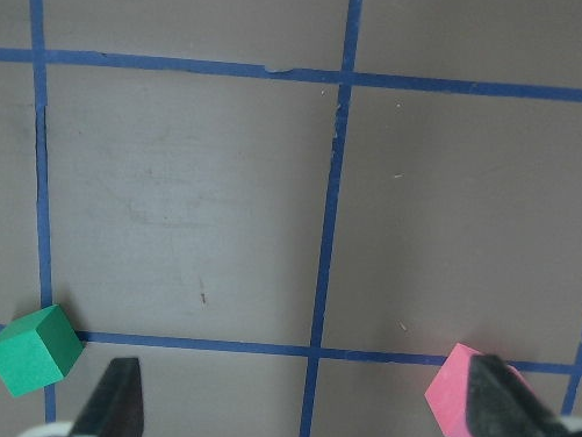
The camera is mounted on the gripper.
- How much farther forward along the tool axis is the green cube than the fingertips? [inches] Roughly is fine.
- 10 in
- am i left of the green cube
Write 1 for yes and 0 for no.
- 0
